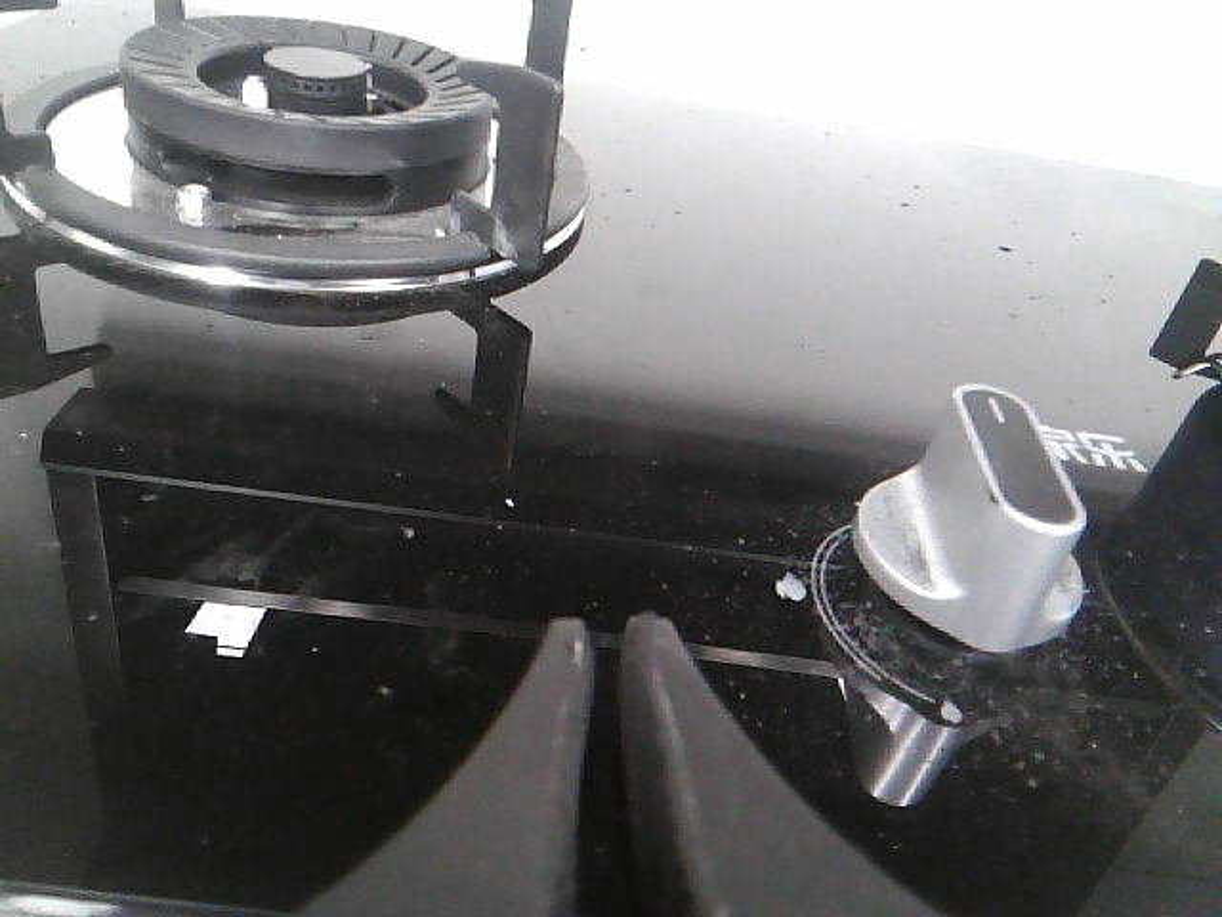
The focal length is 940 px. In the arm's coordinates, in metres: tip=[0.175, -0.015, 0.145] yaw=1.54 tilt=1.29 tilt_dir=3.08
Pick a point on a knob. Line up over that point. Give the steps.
Knob: at (976, 518)
Where the gripper would land: (571, 838)
Offset right in the image ≈ 0.065 m
Offset up in the image ≈ 0.046 m
Image right, in the arm's axes = (cos(yaw), sin(yaw)) = (cos(1.54), sin(1.54)) = (0.031, 1.000)
Image up, in the arm's axes = (-sin(yaw), cos(yaw)) = (-1.000, 0.031)
Move = offset right × image right + offset up × image up = 0.065 × (0.031, 1.000) + 0.046 × (-1.000, 0.031) = (-0.044, 0.066) m
Goal = tip + move = (0.175, -0.015) + (-0.044, 0.066) = (0.131, 0.051) m
Distance to move = √((-0.044)² + 0.066²) = 0.079 m
Lined up already (within 0.02 m)? 0.079 ≥ 0.02, so no
